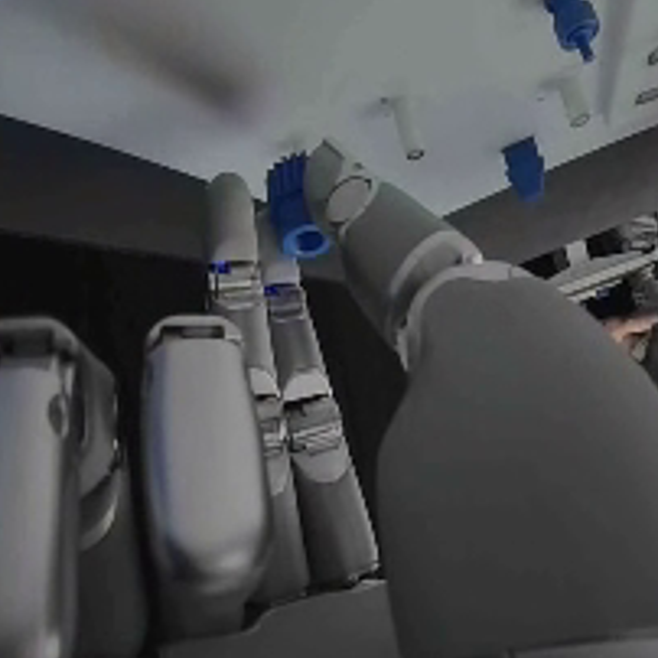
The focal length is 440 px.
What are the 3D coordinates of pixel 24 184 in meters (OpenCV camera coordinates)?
(-0.114, -0.042, 0.139)

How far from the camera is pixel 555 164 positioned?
24.2 cm

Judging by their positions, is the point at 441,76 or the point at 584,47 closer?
the point at 584,47

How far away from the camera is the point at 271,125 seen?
0.145 metres

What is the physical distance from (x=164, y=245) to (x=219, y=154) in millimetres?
86

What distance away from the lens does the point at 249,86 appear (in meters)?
0.123

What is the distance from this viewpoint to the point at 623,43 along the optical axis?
0.401ft

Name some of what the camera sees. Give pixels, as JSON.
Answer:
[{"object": "small blue gear", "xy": [288, 193]}]

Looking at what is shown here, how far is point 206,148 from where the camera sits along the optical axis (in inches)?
5.72

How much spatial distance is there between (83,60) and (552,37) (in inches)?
5.78

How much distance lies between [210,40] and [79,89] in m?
0.036

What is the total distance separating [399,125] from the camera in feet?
0.501

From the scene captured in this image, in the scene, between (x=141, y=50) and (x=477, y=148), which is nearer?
(x=141, y=50)

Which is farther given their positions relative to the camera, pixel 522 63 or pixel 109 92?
pixel 522 63

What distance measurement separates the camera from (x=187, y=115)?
12.6 centimetres

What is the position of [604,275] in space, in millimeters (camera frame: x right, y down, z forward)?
(937, -151, 1306)

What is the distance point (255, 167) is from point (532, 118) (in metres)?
0.128

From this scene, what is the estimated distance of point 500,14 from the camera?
0.116 metres
